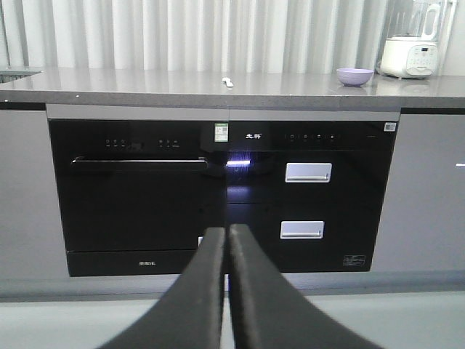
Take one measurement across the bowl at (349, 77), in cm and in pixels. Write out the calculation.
Physical size ≈ 11.5 cm
Opposite edges: (338, 77), (370, 77)
Apparent size = 370 - 338 = 32 px
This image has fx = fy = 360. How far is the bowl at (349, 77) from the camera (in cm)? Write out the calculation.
Distance from the camera = focal length * physical size / apparent size = 360 * 11.5 / 32 = 129.4 cm
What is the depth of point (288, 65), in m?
1.792
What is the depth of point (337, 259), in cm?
143.3
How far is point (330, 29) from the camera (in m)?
1.709
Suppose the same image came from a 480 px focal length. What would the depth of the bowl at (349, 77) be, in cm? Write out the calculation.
Distance from the camera = focal length * physical size / apparent size = 480 * 11.5 / 32 = 172.5 cm
